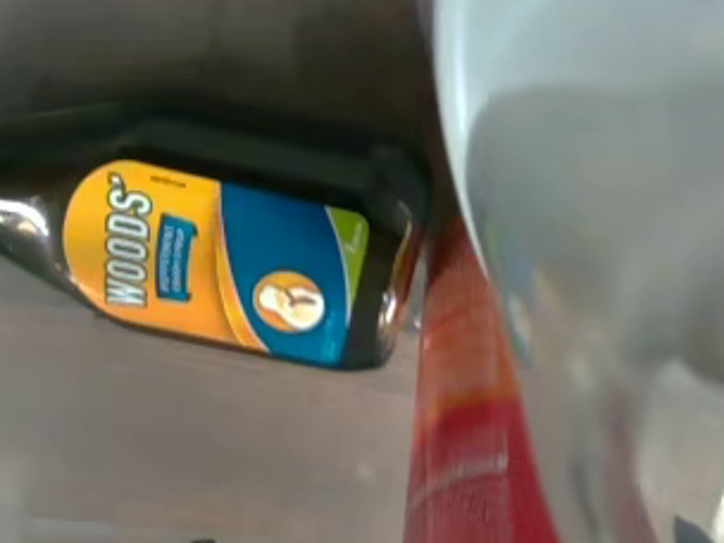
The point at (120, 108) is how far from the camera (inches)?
6in
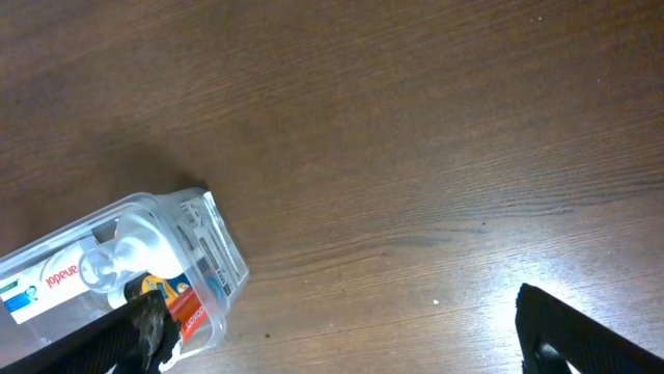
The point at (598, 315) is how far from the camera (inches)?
13in
